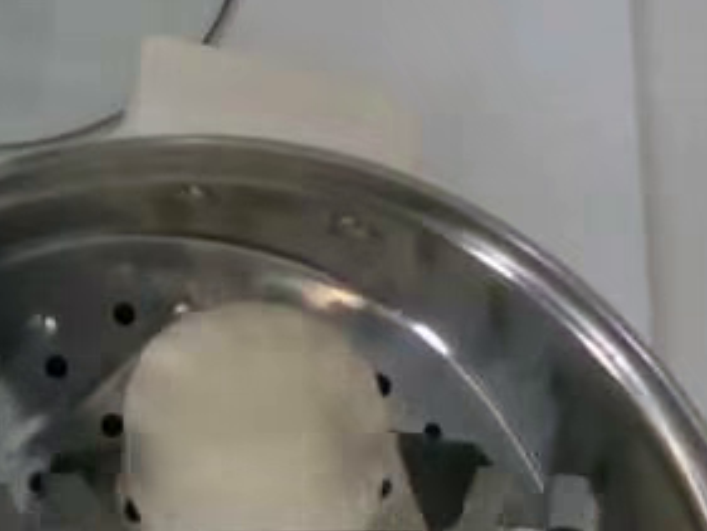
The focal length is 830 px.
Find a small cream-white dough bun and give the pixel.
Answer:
(252, 419)

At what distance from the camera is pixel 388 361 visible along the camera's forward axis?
27.1cm

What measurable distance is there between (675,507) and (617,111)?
0.335m

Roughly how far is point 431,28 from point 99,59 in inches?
7.55

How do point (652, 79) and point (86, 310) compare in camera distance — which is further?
point (652, 79)

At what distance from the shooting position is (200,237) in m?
0.253

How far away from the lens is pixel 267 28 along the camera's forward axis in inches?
17.28

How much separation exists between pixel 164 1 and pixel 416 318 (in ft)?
0.795

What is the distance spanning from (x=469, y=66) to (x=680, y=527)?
1.018 feet

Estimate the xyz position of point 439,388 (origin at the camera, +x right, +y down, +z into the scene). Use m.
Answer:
(0.026, 0.040, 0.273)

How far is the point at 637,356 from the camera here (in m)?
0.261

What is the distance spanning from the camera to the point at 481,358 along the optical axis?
0.268m

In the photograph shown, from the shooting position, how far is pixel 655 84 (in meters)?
0.543

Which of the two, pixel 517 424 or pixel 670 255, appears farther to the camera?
pixel 670 255

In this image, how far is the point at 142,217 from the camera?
234mm

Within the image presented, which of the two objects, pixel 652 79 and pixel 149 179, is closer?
pixel 149 179

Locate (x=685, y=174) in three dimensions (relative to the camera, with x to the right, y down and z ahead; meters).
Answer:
(0.193, -0.054, 0.525)

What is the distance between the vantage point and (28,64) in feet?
1.250
